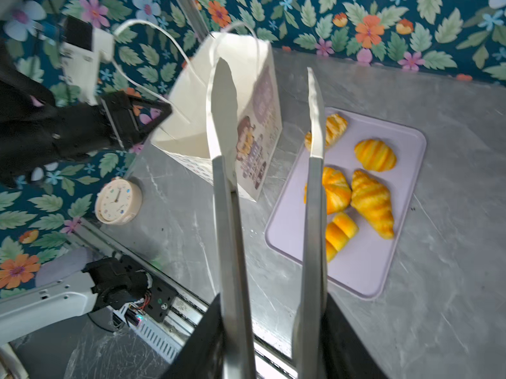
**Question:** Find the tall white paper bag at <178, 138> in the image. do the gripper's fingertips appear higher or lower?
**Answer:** In the image, the gripper's fingertips appear lower than the tall white paper bag at <178, 138>.

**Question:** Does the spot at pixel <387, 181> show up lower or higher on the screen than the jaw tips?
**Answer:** The spot at pixel <387, 181> is higher in the photo.

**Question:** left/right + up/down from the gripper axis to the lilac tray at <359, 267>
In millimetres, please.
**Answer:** Aligning the claw with the lilac tray at <359, 267> in the gripper's own frame takes 188mm to the right and 274mm down.

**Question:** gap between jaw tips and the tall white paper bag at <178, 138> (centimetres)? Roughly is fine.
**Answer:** The tall white paper bag at <178, 138> is located 36cm from the end effector's fingertips.

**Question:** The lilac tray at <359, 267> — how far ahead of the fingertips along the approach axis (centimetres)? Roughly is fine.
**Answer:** The forward distance from the fingertips along the tool axis to the lilac tray at <359, 267> is 27cm.

